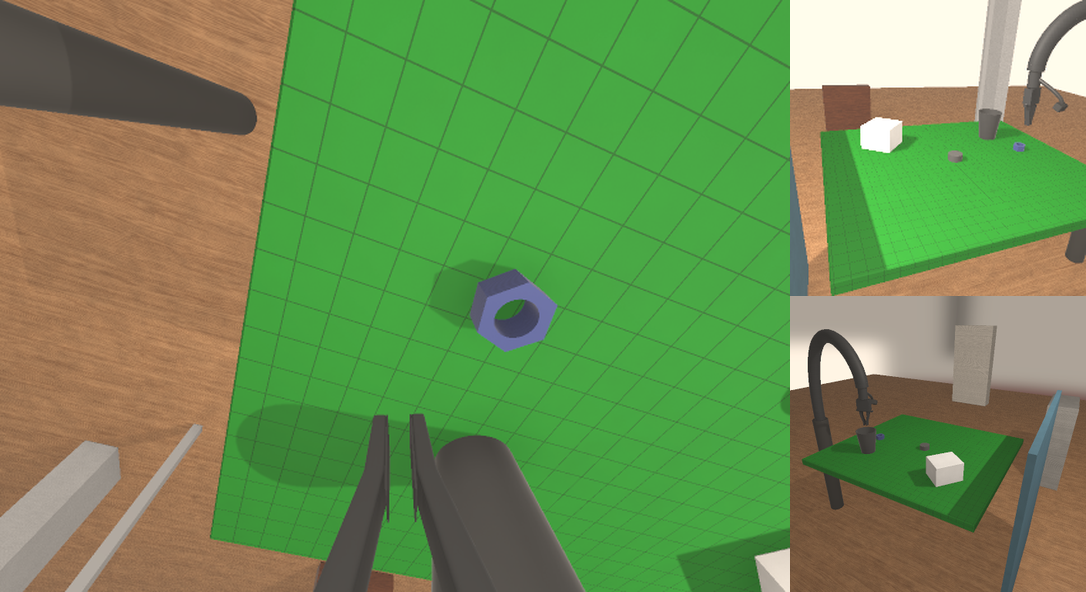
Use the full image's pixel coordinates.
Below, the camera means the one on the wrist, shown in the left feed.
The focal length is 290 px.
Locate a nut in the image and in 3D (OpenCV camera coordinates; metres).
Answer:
[519,324], at (0.075, 0.017, 0.173)

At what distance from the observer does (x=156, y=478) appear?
3.171 feet

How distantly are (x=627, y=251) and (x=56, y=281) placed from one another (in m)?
1.38

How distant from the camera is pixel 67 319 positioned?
3.151ft

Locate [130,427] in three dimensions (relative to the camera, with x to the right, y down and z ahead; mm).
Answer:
(-1055, 527, 1178)

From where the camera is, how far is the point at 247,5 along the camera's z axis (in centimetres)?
61.3

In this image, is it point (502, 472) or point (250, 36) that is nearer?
point (502, 472)

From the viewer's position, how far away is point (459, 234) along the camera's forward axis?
0.16 metres

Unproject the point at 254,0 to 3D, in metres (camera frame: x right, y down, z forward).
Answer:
(-0.291, -0.615, 0.609)

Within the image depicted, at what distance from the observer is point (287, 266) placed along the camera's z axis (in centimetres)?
17.0

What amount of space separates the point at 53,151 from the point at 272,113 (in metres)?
0.57

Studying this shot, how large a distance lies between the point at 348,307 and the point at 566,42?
16.4cm

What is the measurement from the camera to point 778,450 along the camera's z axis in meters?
0.23

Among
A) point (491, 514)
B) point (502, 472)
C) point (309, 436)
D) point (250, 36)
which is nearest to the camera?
point (491, 514)

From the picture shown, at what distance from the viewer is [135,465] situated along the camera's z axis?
128.3 centimetres

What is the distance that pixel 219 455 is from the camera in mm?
1244

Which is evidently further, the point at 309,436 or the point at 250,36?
the point at 250,36

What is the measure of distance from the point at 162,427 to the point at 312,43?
1516 mm

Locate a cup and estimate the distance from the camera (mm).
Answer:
(506, 524), 166 mm
